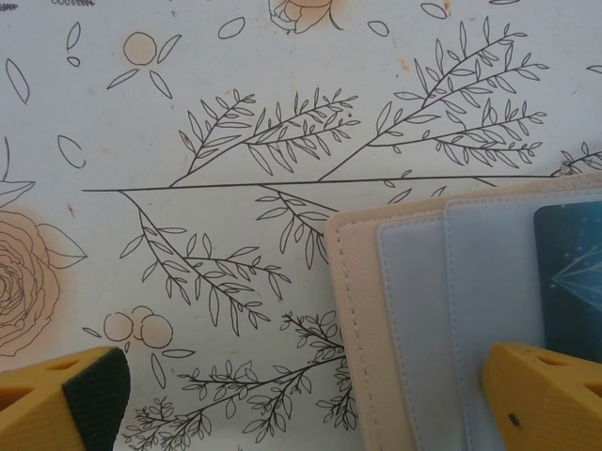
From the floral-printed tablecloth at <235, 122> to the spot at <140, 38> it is 35 mm.
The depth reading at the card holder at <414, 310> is 98 mm.
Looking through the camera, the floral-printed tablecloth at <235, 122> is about 101 mm away.
